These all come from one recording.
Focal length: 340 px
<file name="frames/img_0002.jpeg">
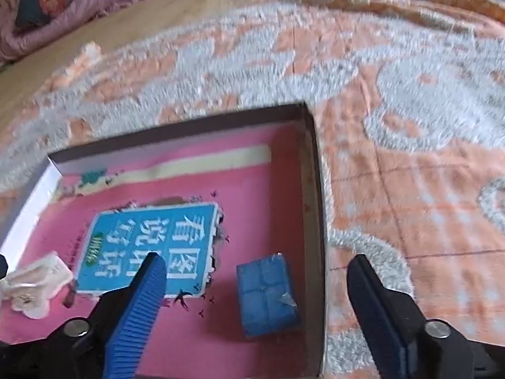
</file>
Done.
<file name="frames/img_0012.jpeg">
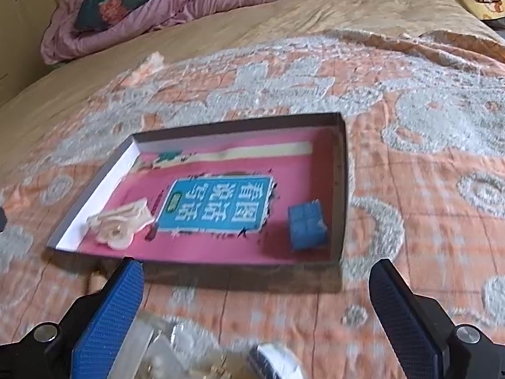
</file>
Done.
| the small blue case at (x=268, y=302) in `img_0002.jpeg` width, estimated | 3.0 centimeters. |
